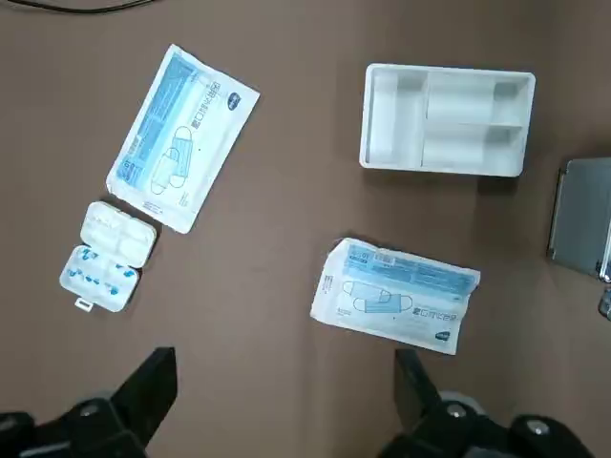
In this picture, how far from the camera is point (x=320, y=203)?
Estimated at 57.7 centimetres.
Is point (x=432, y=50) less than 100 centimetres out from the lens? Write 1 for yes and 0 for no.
1
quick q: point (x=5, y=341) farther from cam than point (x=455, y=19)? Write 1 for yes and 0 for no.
1
